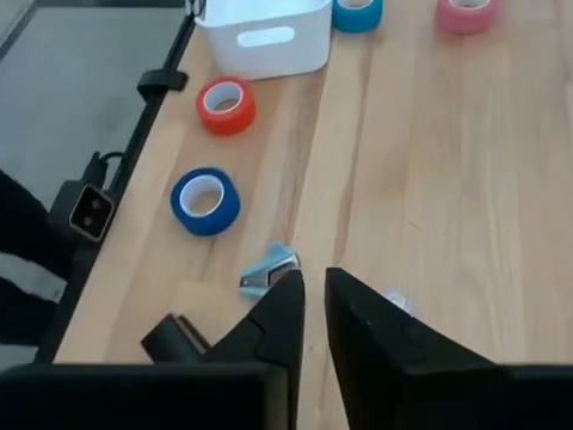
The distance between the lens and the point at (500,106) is 0.380 m.
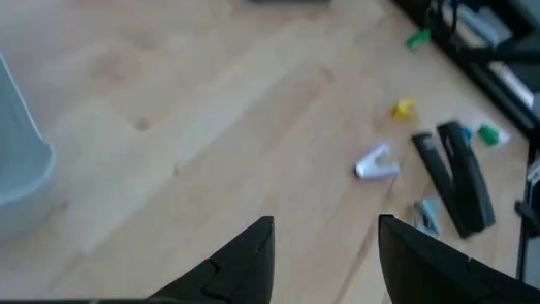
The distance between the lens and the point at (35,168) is 0.253 m.
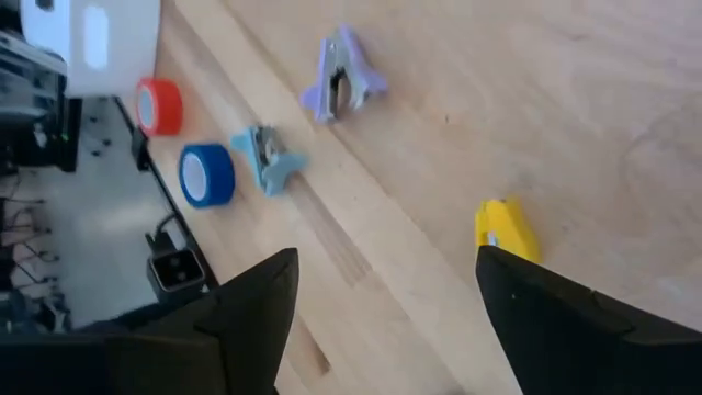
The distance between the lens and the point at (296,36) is 0.248 m.
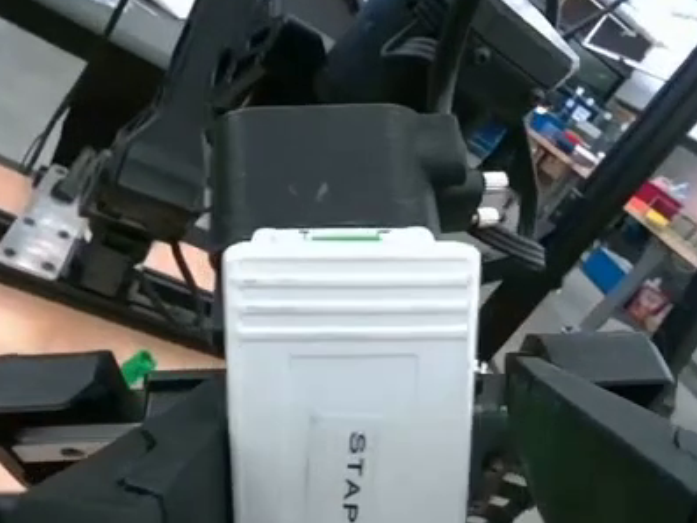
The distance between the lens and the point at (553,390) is 0.088 m.
